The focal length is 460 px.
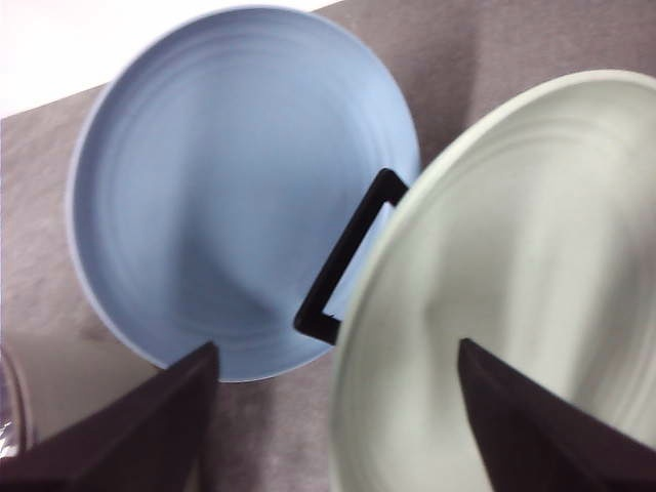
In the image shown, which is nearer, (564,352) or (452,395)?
(452,395)

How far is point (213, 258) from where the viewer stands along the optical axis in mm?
261

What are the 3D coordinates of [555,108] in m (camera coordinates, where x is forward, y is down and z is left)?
(0.146, -0.043, -0.068)

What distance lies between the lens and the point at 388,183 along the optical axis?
264 millimetres

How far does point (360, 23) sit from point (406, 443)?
0.370 metres

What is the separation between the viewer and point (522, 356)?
183 mm

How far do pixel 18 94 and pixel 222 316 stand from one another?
0.627 metres

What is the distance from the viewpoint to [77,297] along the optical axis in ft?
1.582

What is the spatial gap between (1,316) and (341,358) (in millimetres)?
572

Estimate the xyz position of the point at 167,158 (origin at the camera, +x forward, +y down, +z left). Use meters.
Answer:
(0.231, -0.043, 0.084)

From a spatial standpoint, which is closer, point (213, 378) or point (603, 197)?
point (213, 378)

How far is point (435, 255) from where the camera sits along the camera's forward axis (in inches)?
5.80

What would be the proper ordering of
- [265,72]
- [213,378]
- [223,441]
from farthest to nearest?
[223,441] > [265,72] > [213,378]

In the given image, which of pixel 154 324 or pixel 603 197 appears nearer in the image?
pixel 603 197

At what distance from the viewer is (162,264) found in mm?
241

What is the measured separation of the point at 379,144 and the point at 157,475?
0.229m

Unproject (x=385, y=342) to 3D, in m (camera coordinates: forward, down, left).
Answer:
(0.140, 0.030, -0.015)

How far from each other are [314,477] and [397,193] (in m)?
0.189

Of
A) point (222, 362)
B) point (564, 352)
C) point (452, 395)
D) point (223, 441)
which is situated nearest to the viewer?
point (452, 395)

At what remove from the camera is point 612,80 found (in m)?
0.139

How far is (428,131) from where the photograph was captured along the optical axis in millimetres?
344

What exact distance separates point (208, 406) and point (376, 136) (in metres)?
0.207

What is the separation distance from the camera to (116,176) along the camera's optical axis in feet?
0.710
